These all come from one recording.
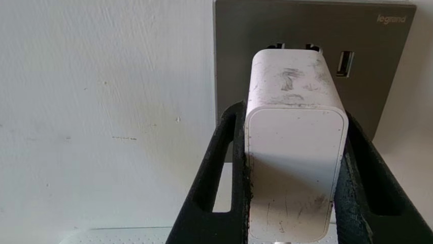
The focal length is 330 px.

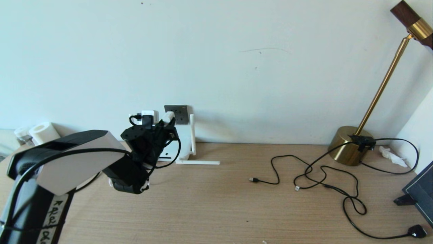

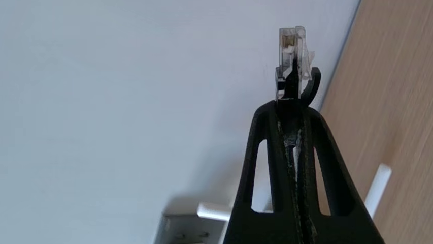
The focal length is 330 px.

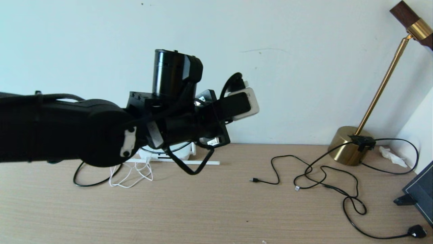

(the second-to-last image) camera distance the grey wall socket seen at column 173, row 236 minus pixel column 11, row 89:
4 inches
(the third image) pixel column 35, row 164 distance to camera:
12 inches
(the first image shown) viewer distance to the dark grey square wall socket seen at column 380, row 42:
6 inches
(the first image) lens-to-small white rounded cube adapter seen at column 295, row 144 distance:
4 inches
